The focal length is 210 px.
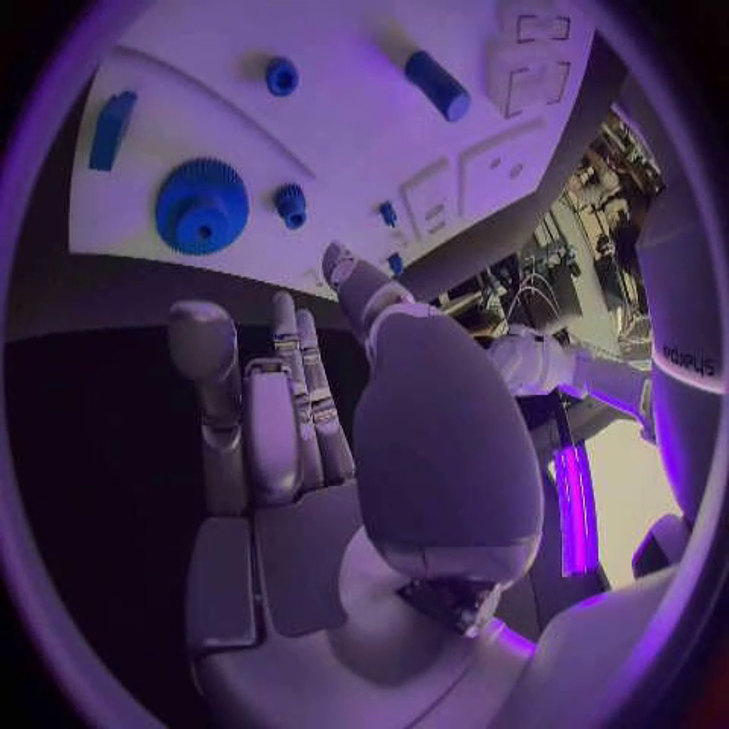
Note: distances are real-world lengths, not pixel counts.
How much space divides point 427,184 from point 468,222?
0.144 meters

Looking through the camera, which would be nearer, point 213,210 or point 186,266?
point 213,210

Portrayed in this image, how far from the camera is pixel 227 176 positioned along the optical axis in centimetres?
8.6

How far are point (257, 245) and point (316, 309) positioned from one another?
186mm

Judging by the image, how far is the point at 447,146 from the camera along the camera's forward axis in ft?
0.432

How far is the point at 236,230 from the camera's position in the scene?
113 mm

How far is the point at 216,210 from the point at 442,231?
0.279 meters

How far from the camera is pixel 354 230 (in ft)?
0.658

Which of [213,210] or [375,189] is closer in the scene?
[213,210]

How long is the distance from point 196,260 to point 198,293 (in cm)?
4.6

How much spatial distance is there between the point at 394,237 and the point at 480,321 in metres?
1.805

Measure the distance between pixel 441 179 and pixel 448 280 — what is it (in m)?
0.394

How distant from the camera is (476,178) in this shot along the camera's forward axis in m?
0.171

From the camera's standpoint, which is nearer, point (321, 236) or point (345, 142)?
point (345, 142)

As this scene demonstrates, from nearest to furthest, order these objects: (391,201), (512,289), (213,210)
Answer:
(213,210)
(391,201)
(512,289)

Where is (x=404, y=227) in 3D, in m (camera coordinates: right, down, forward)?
(0.057, -0.136, 0.228)

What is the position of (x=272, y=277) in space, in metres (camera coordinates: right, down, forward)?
(-0.094, -0.077, 0.206)

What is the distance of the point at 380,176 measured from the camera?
0.483 feet

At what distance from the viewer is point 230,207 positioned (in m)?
0.097

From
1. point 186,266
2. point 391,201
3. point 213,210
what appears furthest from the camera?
point 391,201

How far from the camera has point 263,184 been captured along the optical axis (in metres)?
0.110

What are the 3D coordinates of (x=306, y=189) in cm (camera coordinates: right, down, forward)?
(-4.0, -10.7, 13.1)

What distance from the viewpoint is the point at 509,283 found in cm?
69.3
